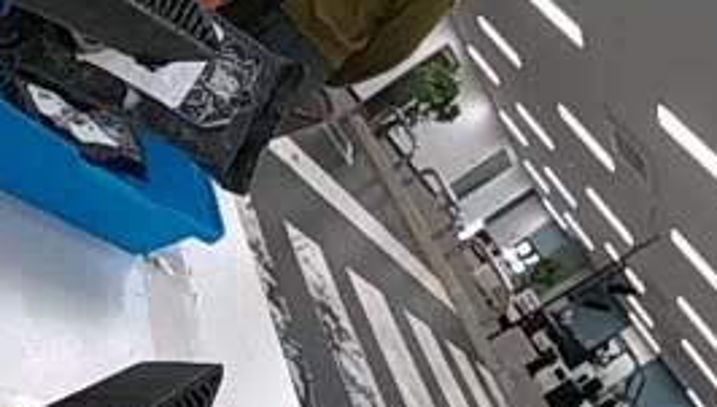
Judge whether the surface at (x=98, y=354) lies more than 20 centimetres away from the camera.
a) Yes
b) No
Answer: a)
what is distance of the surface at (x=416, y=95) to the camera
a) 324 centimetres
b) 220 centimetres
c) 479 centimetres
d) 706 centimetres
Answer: d)
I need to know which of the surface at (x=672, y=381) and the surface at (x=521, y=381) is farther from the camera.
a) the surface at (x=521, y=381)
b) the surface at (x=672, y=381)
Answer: b)
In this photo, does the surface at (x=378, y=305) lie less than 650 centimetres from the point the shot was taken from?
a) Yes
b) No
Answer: a)
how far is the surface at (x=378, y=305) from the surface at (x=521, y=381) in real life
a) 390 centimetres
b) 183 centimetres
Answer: a)
